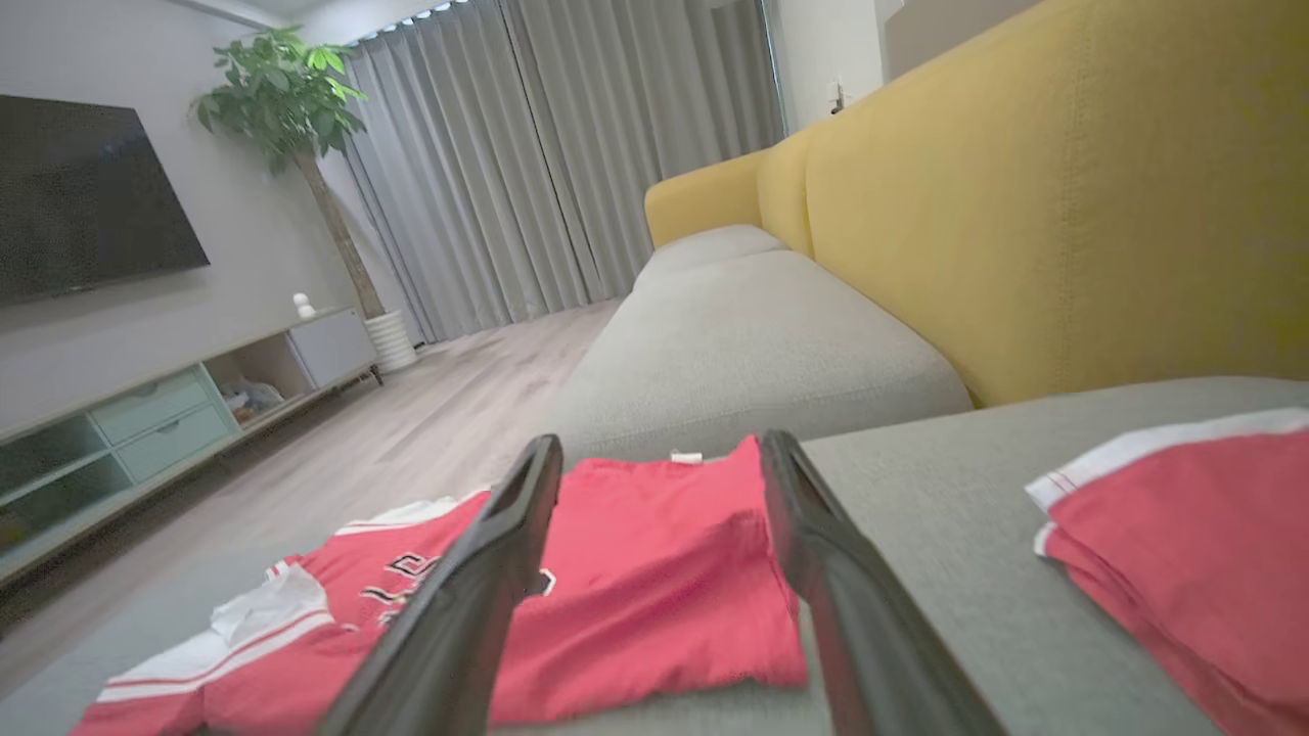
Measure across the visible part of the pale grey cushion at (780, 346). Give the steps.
Actual span ≈ 49.5 cm
Opposite edges: (565, 386), (902, 325)
Span in the image = √((902 − 565)² + (386 − 325)²) = 342 px
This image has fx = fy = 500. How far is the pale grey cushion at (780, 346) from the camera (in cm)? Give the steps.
Distance = focal length × actual span / span in the image = 500 × 49.5 / 342 = 72.4 cm
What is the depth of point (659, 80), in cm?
316.6
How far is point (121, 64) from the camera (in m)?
2.107
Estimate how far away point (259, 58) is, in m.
2.508
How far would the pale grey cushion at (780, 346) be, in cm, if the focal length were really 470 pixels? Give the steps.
Distance = focal length × actual span / span in the image = 470 × 49.5 / 342 = 68.0 cm
